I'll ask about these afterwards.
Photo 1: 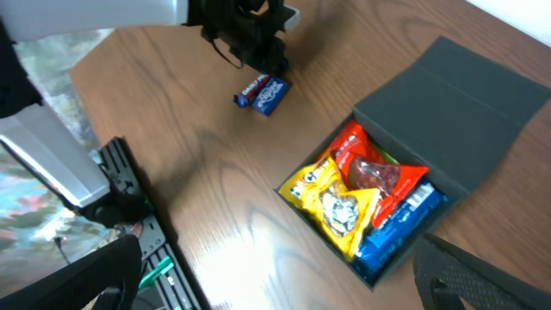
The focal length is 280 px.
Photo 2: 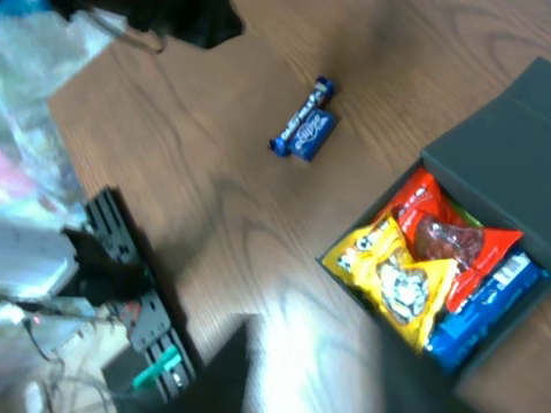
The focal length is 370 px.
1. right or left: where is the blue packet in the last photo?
right
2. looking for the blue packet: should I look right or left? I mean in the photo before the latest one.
right
